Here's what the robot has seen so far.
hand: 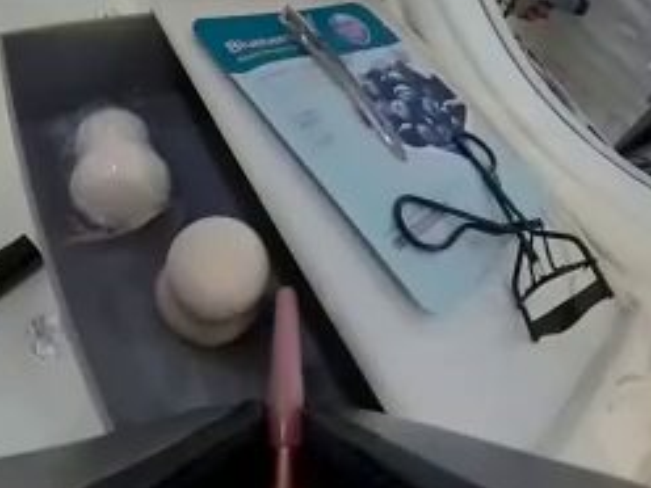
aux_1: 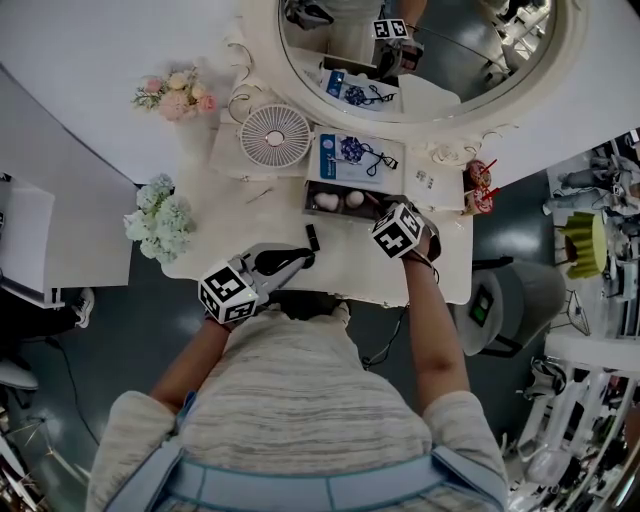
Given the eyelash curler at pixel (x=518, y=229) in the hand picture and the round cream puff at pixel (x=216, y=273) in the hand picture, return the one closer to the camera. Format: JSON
{"value": "round cream puff"}
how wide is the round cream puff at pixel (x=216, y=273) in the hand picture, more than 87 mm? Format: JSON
{"value": false}
